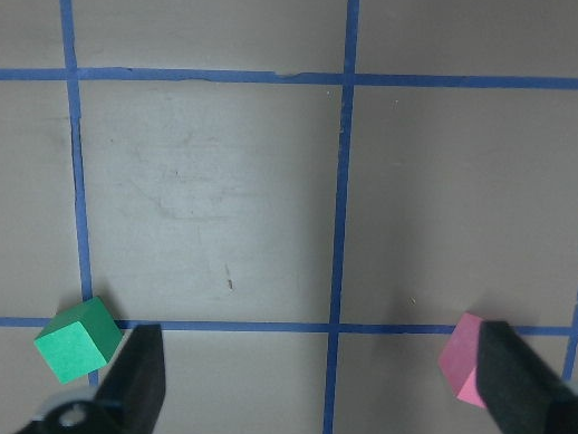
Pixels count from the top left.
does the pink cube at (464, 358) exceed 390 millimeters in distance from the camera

Yep

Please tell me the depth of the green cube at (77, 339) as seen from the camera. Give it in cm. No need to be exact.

Close to 46 centimeters.

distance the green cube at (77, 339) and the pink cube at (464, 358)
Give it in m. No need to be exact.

My estimate is 0.35 meters.

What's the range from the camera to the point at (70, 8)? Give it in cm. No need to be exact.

43 centimeters or so.

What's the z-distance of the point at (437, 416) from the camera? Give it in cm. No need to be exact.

55 centimeters, roughly.

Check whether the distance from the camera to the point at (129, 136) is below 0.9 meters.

Yep

